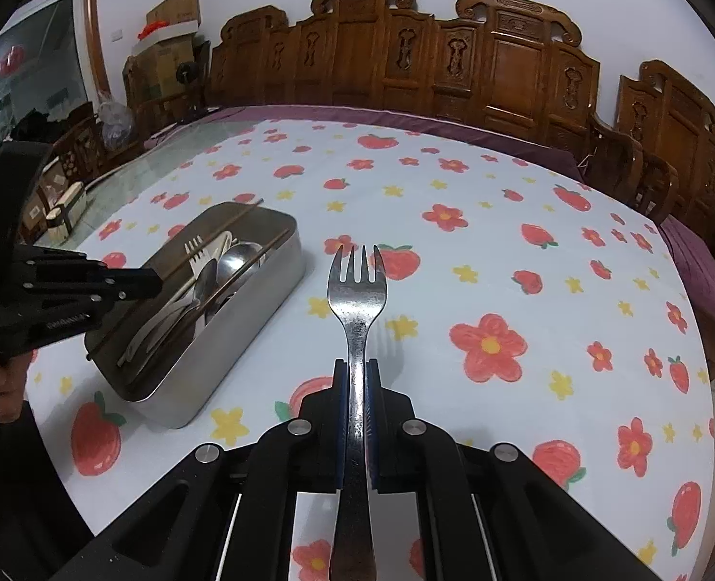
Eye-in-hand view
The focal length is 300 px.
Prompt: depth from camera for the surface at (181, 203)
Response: 411 millimeters.

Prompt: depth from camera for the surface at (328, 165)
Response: 455 millimeters.

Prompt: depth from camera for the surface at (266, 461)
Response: 63 millimeters.

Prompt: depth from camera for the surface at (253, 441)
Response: 179 millimeters.

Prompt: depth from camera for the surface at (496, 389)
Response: 201 millimeters.

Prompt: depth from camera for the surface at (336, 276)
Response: 142 millimeters.

